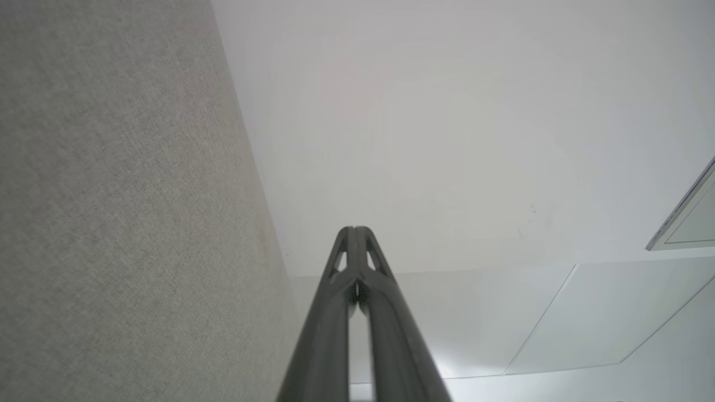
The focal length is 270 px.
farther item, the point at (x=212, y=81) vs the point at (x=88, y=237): point at (x=212, y=81)
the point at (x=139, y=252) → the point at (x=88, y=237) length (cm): 3.9
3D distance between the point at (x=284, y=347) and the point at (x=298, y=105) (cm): 47.5
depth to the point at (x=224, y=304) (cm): 29.3
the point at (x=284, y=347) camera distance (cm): 52.1
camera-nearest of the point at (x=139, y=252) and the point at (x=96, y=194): point at (x=96, y=194)
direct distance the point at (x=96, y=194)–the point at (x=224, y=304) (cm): 18.4
